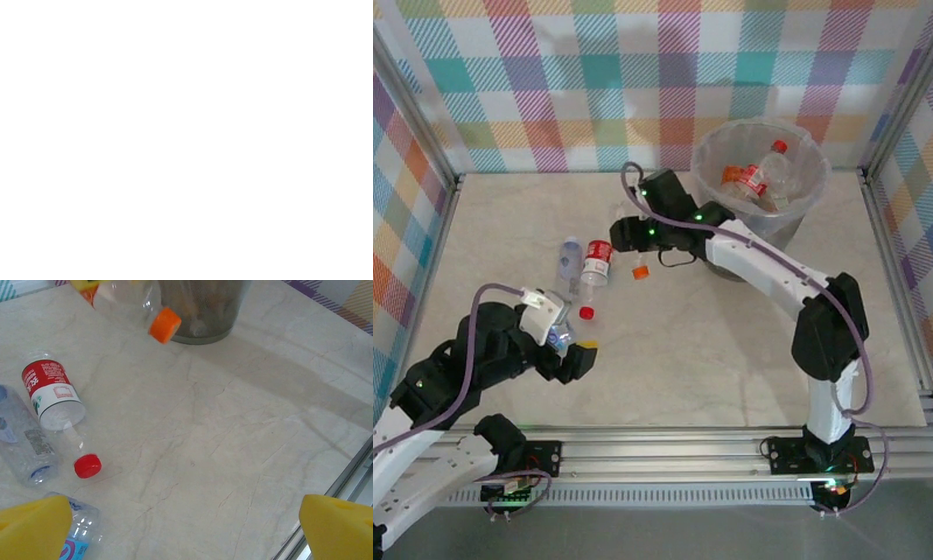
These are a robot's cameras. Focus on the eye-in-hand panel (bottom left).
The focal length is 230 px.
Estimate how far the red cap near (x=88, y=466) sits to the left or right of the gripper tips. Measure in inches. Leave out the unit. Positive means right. -4.7
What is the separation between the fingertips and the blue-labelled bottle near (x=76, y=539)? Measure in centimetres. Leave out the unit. 19.8
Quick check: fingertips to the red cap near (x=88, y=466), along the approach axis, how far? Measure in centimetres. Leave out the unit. 16.6
